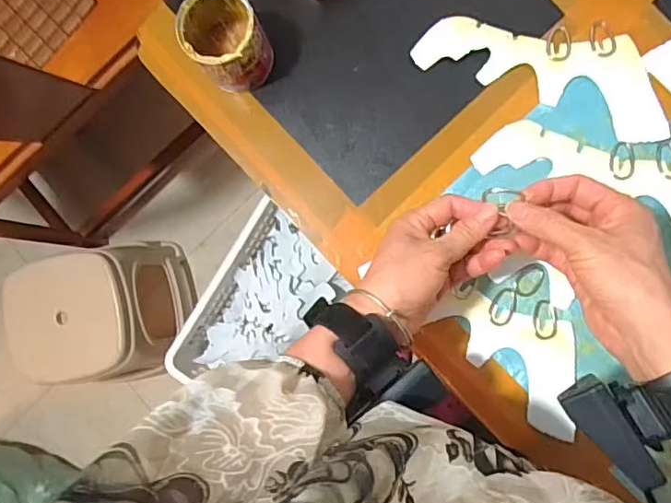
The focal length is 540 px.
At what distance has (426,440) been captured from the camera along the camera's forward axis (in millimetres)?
286

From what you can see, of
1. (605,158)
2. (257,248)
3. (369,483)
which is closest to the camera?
(369,483)

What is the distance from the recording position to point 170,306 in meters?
1.134

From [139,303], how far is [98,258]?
12.1cm

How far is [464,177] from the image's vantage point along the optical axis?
47.8cm

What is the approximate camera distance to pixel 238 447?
293 millimetres

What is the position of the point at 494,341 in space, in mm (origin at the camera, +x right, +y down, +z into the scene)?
(136, 77, 465)

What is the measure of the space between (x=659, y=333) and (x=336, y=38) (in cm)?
35.8

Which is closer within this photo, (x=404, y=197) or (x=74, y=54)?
(x=404, y=197)

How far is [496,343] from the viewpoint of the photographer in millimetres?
465

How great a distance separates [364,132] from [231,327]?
0.663 m

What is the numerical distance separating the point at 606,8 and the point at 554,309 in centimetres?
26.1

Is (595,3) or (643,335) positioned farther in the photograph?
(595,3)

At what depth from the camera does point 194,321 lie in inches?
41.10

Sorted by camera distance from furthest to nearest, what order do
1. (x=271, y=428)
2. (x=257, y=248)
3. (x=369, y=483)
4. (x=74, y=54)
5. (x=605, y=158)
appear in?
(x=257, y=248) → (x=74, y=54) → (x=605, y=158) → (x=271, y=428) → (x=369, y=483)

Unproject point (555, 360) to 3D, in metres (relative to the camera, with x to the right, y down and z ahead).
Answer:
(0.186, 0.092, 0.458)

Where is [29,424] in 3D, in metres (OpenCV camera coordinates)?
(-0.747, 0.422, 1.321)

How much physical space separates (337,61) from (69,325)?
76.6cm

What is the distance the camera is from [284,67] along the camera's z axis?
19.89 inches

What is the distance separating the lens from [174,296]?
1152mm

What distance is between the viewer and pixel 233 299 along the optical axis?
1.088 m

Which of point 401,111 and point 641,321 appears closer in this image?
point 641,321

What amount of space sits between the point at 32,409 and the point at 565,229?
135.5 cm
